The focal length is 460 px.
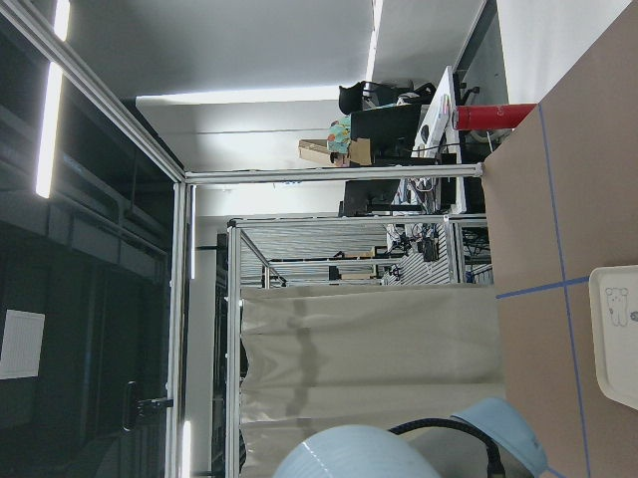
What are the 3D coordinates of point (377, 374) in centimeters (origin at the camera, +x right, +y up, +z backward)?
(22.7, -54.6, -183.1)

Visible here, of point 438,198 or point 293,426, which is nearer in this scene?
point 293,426

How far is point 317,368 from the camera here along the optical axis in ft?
6.08

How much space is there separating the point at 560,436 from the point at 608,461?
6.71 inches

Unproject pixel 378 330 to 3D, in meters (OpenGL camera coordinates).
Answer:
(0.234, -0.374, -1.857)

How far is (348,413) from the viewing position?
1.80 m

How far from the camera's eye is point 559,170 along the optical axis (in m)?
0.94

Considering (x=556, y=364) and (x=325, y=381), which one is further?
(x=325, y=381)

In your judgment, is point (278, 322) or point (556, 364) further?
point (278, 322)

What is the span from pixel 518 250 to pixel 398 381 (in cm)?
89.0

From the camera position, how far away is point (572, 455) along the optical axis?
917 mm

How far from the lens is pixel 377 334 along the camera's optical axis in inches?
73.06

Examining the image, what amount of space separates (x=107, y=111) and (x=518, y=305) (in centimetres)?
104.3

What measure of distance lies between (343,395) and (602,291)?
1212mm

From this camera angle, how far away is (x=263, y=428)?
71.19 inches

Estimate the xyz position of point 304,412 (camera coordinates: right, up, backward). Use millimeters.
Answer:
(-61, -685, -1800)

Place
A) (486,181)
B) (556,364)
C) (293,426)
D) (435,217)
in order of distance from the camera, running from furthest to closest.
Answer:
(435,217) > (293,426) > (486,181) > (556,364)

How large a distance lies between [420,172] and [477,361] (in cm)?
88.5

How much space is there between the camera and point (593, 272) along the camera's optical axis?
2.661 ft

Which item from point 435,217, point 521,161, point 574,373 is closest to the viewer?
point 574,373

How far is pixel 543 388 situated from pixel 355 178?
741 millimetres

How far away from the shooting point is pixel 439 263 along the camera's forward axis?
2.09m

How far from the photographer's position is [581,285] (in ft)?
2.86
